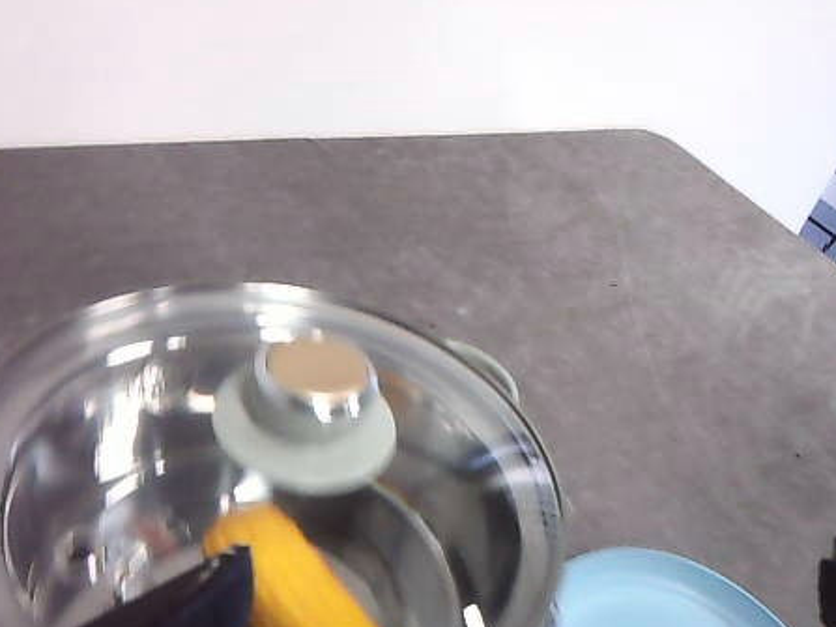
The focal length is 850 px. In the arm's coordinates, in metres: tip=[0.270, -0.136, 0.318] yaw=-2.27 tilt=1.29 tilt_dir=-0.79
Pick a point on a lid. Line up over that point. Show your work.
Lid: at (167, 407)
Spot straight below the gripper: below the image
Gap right in the image ≈ -0.121 m
Gap up in the image ≈ 0.213 m
Image right, in the arm's axes = (cos(yaw), sin(yaw)) = (cos(-2.27), sin(-2.27)) = (-0.644, -0.765)
Image up, in the arm's axes = (-sin(yaw), cos(yaw)) = (0.765, -0.644)
Move = gap right * image right + gap up * image up = -0.121 * (-0.644, -0.765) + 0.213 * (0.765, -0.644) = (0.241, -0.045) m
Target = tip + move = (0.270, -0.136) + (0.241, -0.045) = (0.511, -0.181) m
Length of the move = sqrt(0.241^2 + (-0.045)^2) = 0.245 m
Lined up before the move (within 0.02 m)? 0.245 >= 0.02, so no
